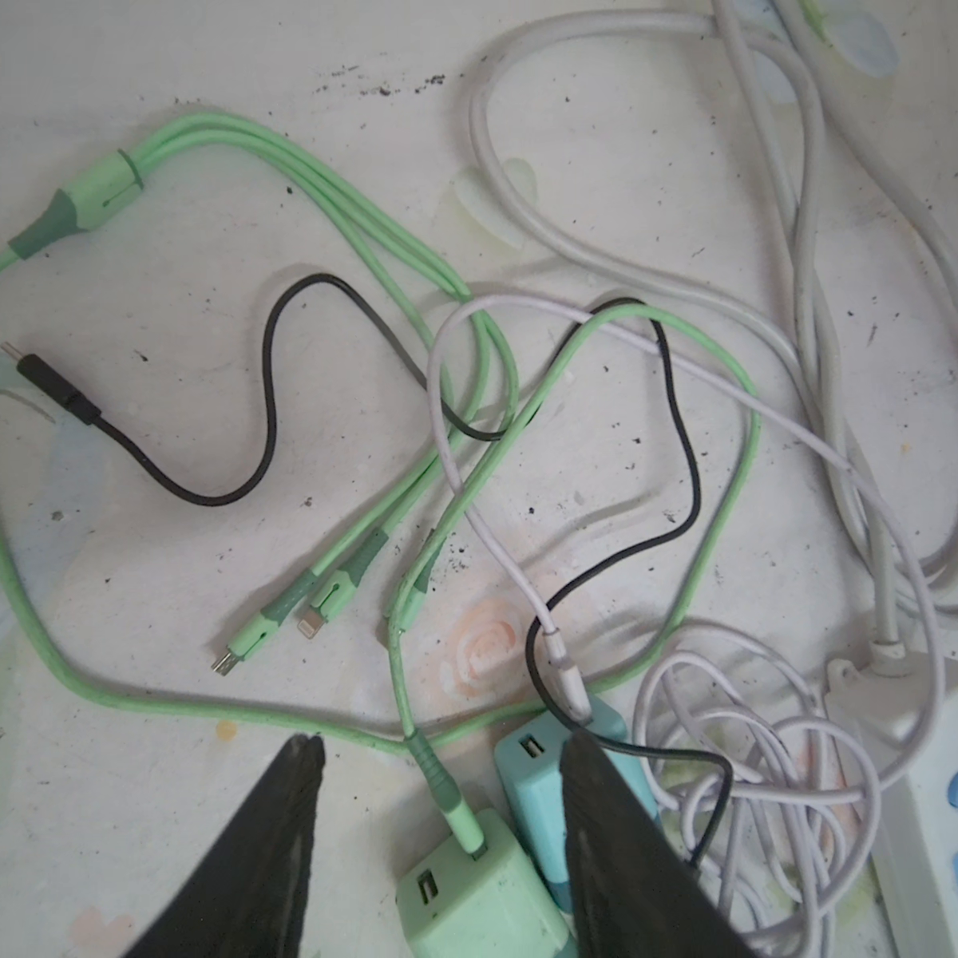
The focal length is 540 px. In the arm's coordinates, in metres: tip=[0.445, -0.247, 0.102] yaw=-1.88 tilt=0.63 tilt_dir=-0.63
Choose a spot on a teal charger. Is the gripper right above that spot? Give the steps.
Teal charger: at (532, 763)
Spot straight below the gripper: (377, 660)
Offset right in the image ≈ 0.045 m
Offset up in the image ≈ -0.026 m
Image right, in the arm's axes = (cos(yaw), sin(yaw)) = (cos(-1.88), sin(-1.88)) = (-0.304, -0.953)
Image up, in the arm's axes = (-sin(yaw), cos(yaw)) = (0.953, -0.304)
Move = offset right · image right + offset up · image up = 0.045 · (-0.304, -0.953) + (-0.026) · (0.953, -0.304) = (-0.038, -0.035) m
Goal = tip + move = (0.445, -0.247) + (-0.038, -0.035) = (0.407, -0.282) m
Length of the move = √((-0.038)² + (-0.035)²) = 0.052 m
Lined up (within 0.02 m)? 0.052 ≥ 0.02, so no
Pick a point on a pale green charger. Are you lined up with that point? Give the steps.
Pale green charger: at (474, 896)
Spot straight below the gripper: (377, 660)
Offset right in the image ≈ 0.026 m
Offset up in the image ≈ -0.059 m
Image right, in the arm's axes = (cos(yaw), sin(yaw)) = (cos(-1.88), sin(-1.88)) = (-0.304, -0.953)
Image up, in the arm's axes = (-sin(yaw), cos(yaw)) = (0.953, -0.304)
Move = offset right · image right + offset up · image up = 0.026 · (-0.304, -0.953) + (-0.059) · (0.953, -0.304) = (-0.064, -0.007) m
Goal = tip + move = (0.445, -0.247) + (-0.064, -0.007) = (0.381, -0.254) m
Length of the move = √((-0.064)² + (-0.007)²) = 0.064 m
Lined up (within 0.02 m)? 0.064 ≥ 0.02, so no
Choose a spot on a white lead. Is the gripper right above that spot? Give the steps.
White lead: at (558, 663)
Spot straight below the gripper: (377, 660)
Offset right in the image ≈ 0.057 m
Offset up in the image ≈ -0.001 m
Image right, in the arm's axes = (cos(yaw), sin(yaw)) = (cos(-1.88), sin(-1.88)) = (-0.304, -0.953)
Image up, in the arm's axes = (-sin(yaw), cos(yaw)) = (0.953, -0.304)
Move = offset right · image right + offset up · image up = 0.057 · (-0.304, -0.953) + (-0.001) · (0.953, -0.304) = (-0.018, -0.054) m
Goal = tip + move = (0.445, -0.247) + (-0.018, -0.054) = (0.427, -0.301) m
Length of the move = √((-0.018)² + (-0.054)²) = 0.057 m
Lined up (within 0.02 m)? 0.057 ≥ 0.02, so no
